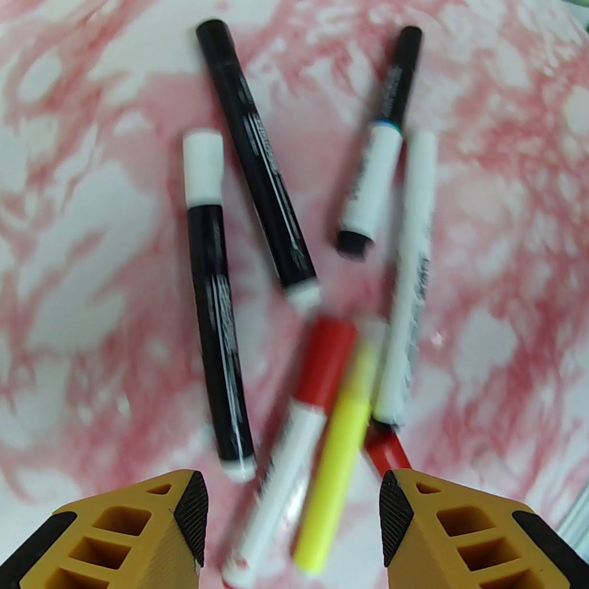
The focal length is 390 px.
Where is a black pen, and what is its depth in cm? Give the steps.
Position in the image: (293, 264)
Edge pixels: (242, 170), (274, 159)
Size in the image = sqrt((274 - 242)^2 + (170 - 159)^2) = 34 px
Actual size ≈ 1.4 cm
Depth = focal length * actual size / size in the image = 390 * 1.4 / 34 = 16.1 cm
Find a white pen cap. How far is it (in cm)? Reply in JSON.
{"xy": [201, 144], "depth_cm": 14.8}
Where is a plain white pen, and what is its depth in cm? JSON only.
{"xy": [419, 201], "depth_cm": 16.8}
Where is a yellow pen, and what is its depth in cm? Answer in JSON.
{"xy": [347, 424], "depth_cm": 16.0}
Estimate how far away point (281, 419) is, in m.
0.165
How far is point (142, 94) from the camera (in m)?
0.153
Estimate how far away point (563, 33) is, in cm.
23.4
